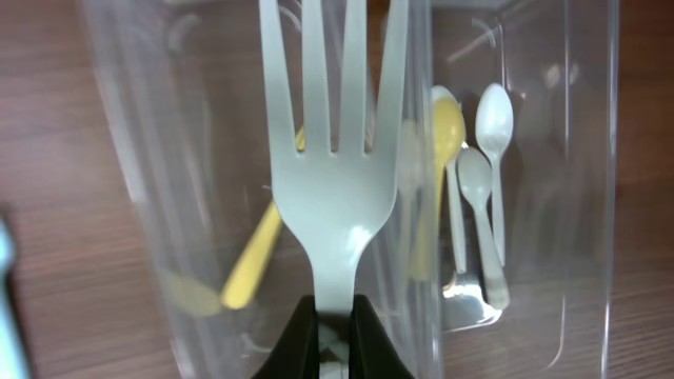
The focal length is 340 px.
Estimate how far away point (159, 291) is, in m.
0.279
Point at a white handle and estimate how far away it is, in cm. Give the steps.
Position in the image: (453, 182)
Edges: (451, 160), (461, 273)
Size in the image = sqrt((461 - 451)^2 + (273 - 160)^2) = 113 px
True size ≈ 10.9 cm
Depth = focal length * true size / size in the image = 340 * 10.9 / 113 = 32.8 cm
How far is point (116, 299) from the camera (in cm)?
27.3
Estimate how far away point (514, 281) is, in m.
0.341
